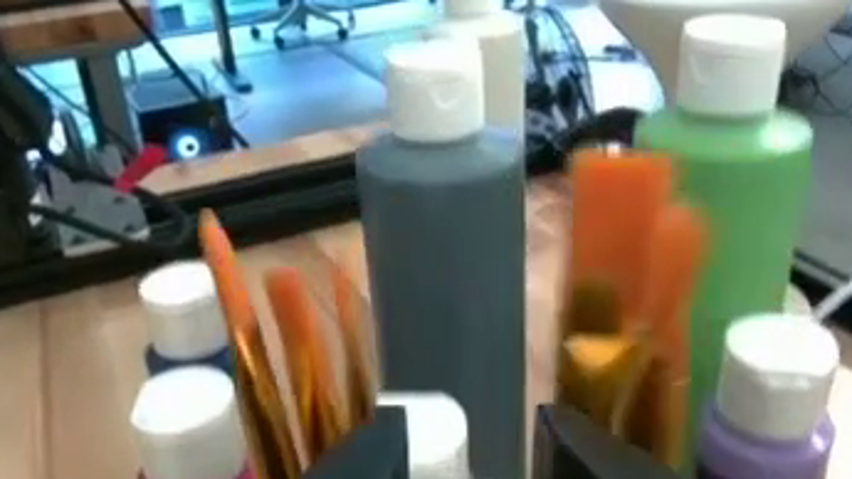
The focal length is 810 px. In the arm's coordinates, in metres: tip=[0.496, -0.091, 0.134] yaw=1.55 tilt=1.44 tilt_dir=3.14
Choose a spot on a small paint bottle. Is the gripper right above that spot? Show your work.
Small paint bottle: at (764, 443)
Going straight down, the gripper lands: below the image
Offset right in the image: about 0.070 m
Offset up in the image: about 0.073 m
Image right, in the arm's axes = (cos(yaw), sin(yaw)) = (cos(1.55), sin(1.55)) = (0.021, 1.000)
Image up, in the arm's axes = (-sin(yaw), cos(yaw)) = (-1.000, 0.021)
Move = offset right * image right + offset up * image up = 0.070 * (0.021, 1.000) + 0.073 * (-1.000, 0.021) = (-0.072, 0.072) m
New position = tip + move = (0.496, -0.091) + (-0.072, 0.072) = (0.424, -0.019) m
Distance to move = sqrt((-0.072)^2 + 0.072^2) = 0.102 m
Lined up (within 0.02 m)? 0.102 >= 0.02, so no
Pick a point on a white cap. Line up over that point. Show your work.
White cap: at (186, 425)
Going straight down, the gripper lands: below the image
Offset right in the image: about -0.068 m
Offset up in the image: about 0.067 m
Image right, in the arm's axes = (cos(yaw), sin(yaw)) = (cos(1.55), sin(1.55)) = (0.021, 1.000)
Image up, in the arm's axes = (-sin(yaw), cos(yaw)) = (-1.000, 0.021)
Move = offset right * image right + offset up * image up = -0.068 * (0.021, 1.000) + 0.067 * (-1.000, 0.021) = (-0.068, -0.067) m
New position = tip + move = (0.496, -0.091) + (-0.068, -0.067) = (0.428, -0.158) m
Distance to move = sqrt((-0.068)^2 + (-0.067)^2) = 0.095 m
Lined up before moving (within 0.02 m)? 0.095 >= 0.02, so no
